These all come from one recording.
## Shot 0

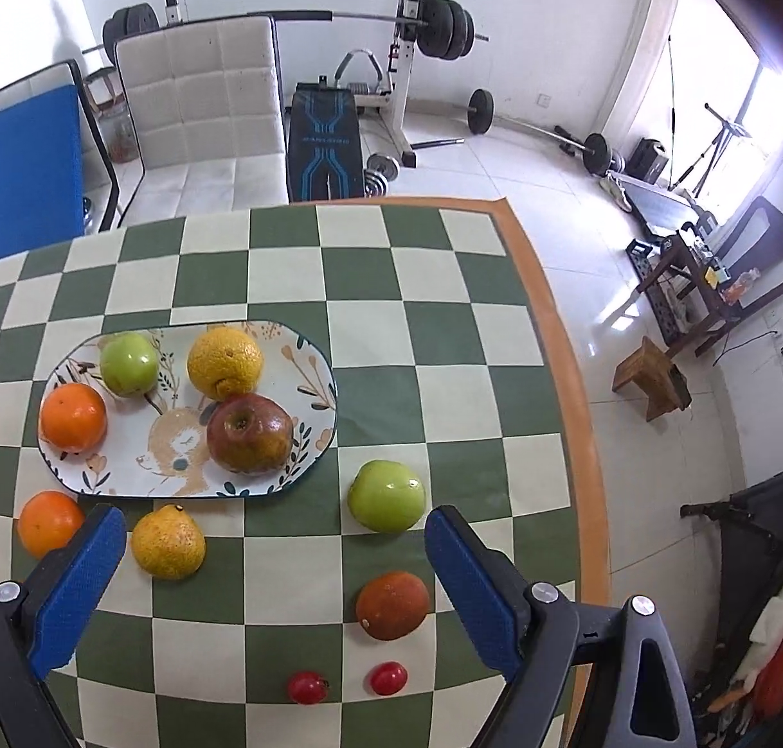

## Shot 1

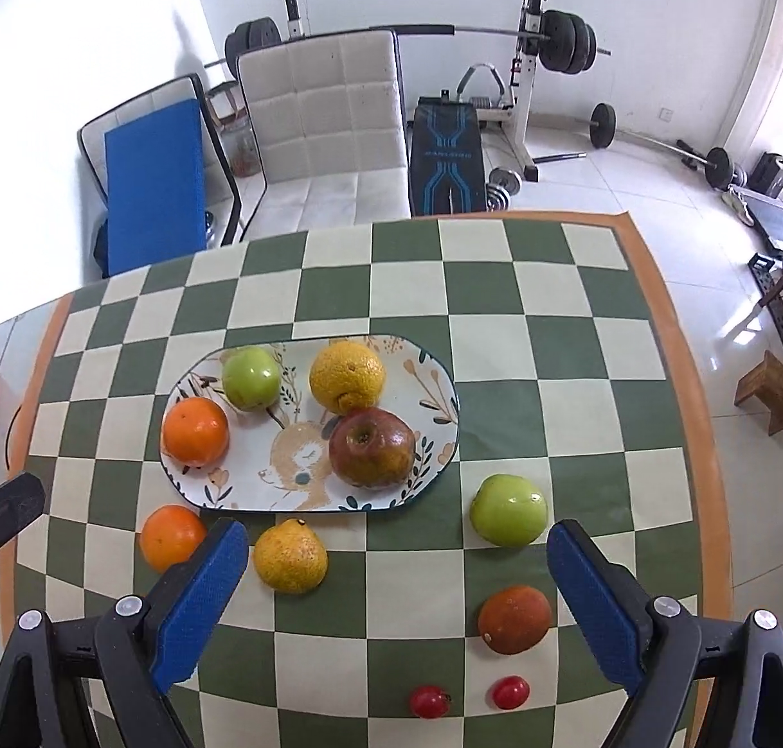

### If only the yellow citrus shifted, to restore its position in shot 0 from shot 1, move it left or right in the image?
left

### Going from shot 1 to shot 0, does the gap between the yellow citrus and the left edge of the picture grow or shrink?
shrink

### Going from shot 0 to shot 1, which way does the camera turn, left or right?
left

